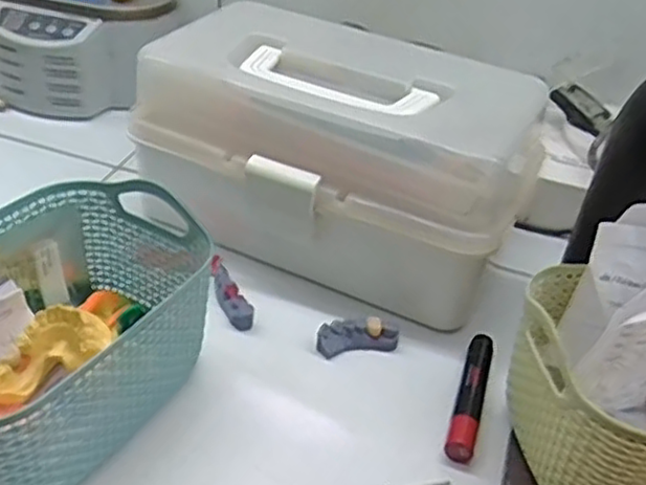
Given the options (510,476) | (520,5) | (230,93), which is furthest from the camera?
(520,5)

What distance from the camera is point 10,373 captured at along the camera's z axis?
36.4 centimetres

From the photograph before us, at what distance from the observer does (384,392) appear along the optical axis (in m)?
0.42

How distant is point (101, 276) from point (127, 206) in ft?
0.18

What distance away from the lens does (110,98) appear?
2.100ft

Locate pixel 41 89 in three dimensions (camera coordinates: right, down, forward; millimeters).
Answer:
(-241, -131, 616)

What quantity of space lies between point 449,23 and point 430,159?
400mm

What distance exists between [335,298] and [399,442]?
11.9 centimetres

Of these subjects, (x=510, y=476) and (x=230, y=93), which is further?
(x=230, y=93)

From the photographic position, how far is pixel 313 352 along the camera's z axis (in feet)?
1.44

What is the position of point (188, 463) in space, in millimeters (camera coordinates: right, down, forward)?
(-68, 112, 367)

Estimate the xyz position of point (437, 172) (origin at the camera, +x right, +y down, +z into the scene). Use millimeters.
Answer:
(65, -40, 420)

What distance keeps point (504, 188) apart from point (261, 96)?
0.517 ft

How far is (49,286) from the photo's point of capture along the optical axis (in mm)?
415

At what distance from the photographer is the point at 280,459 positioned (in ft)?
1.23

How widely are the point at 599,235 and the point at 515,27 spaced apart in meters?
0.40

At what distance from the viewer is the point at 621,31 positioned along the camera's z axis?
620 mm

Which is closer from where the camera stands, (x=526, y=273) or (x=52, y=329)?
(x=52, y=329)

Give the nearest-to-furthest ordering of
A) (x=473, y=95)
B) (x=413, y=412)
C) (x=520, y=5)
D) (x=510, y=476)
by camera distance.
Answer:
1. (x=510, y=476)
2. (x=413, y=412)
3. (x=473, y=95)
4. (x=520, y=5)

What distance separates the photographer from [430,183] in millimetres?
423

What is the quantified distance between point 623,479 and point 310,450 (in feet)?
0.49

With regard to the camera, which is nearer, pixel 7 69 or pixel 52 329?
pixel 52 329

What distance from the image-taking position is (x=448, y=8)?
750mm
